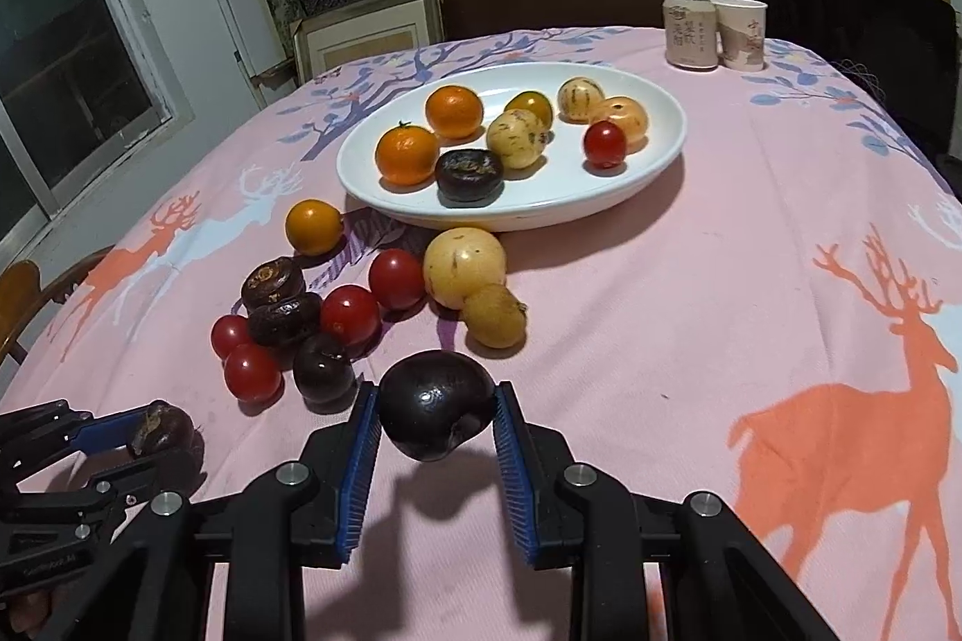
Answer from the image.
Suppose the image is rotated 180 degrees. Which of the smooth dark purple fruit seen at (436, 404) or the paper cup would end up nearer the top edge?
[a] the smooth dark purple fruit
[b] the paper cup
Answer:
a
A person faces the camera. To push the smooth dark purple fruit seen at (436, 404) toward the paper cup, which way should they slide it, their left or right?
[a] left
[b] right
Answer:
a
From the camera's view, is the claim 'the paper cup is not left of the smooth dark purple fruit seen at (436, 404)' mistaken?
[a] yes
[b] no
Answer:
b
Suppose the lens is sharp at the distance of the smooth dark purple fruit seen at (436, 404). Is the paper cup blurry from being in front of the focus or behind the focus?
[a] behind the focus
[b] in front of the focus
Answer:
a
